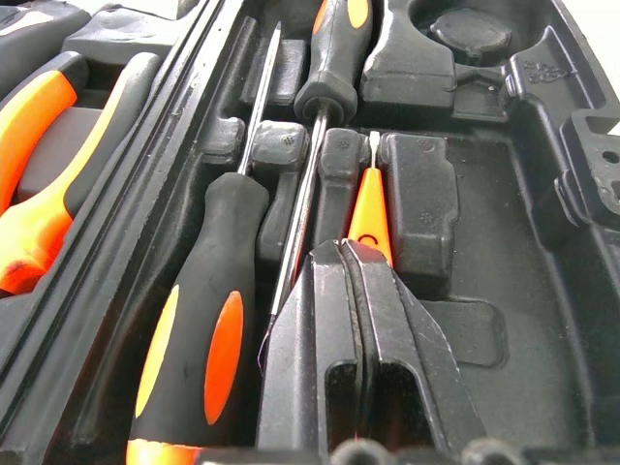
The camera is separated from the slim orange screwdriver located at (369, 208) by 11 centimeters.
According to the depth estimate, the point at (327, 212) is 11 centimeters from the camera.
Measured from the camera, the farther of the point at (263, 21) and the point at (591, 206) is the point at (263, 21).
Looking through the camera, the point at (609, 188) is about 10 centimeters away.
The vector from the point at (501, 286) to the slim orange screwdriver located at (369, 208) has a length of 5 centimeters.
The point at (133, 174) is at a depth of 11 centimeters.
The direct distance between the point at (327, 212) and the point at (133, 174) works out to 6 centimeters.
